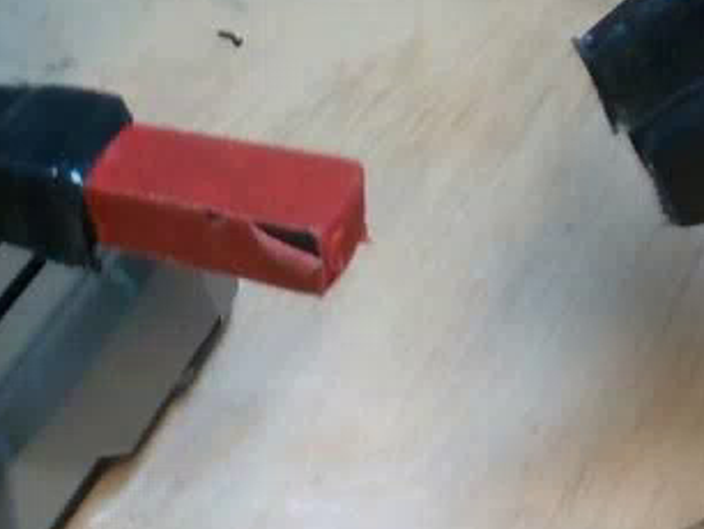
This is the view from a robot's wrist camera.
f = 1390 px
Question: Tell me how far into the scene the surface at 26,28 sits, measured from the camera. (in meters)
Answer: 0.560

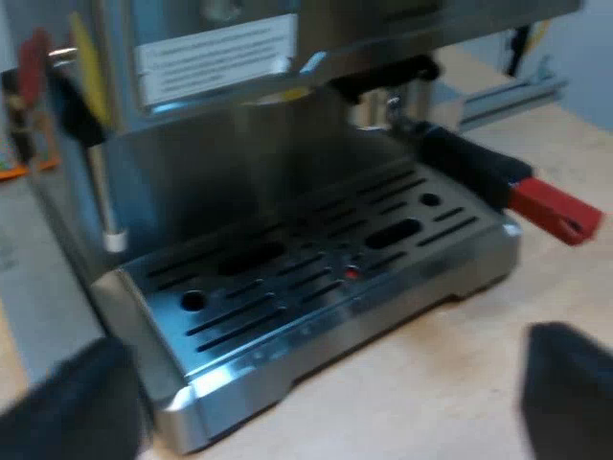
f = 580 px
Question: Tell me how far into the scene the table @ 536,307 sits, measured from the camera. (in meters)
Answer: 0.487

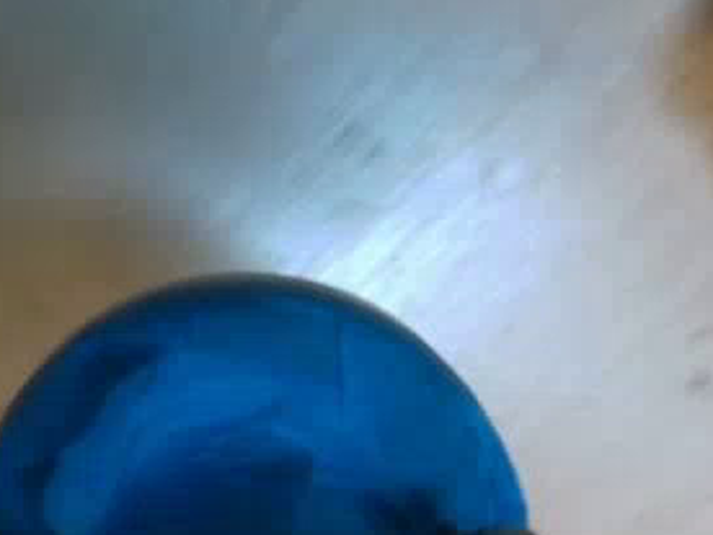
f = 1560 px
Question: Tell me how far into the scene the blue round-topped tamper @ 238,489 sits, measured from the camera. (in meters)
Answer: 0.113

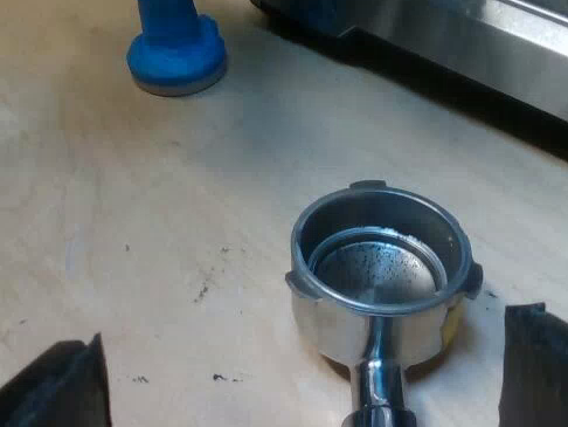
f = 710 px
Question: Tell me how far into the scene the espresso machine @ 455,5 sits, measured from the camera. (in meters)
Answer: 0.308

